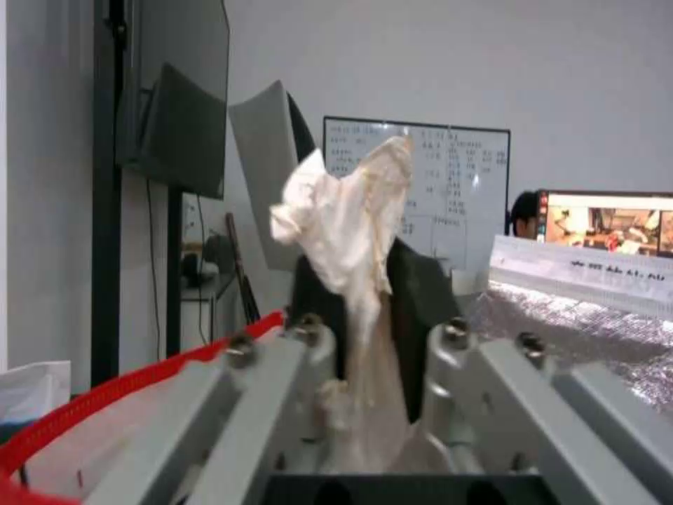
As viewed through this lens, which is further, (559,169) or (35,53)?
(559,169)

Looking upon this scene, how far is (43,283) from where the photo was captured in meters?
0.66

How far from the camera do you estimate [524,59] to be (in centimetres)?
283.6

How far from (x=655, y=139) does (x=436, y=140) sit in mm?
1984

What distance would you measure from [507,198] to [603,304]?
120.11 inches

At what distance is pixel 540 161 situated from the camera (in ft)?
9.59

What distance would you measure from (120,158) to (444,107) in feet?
8.63

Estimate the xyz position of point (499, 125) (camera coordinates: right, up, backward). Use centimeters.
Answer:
(137.9, 80.0, -287.4)

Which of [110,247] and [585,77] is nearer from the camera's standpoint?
[110,247]

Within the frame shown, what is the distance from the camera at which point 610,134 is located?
2.93 m

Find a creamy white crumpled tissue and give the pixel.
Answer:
[355, 217]

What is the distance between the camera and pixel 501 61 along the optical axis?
2826 mm

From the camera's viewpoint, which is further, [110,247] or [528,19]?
[528,19]

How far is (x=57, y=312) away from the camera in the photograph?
2.278 ft

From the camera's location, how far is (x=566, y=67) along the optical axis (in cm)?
285.9

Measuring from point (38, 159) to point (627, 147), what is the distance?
3.92m

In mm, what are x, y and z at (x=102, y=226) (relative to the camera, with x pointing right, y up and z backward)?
(-499, 40, -713)

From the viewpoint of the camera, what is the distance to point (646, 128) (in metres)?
2.94
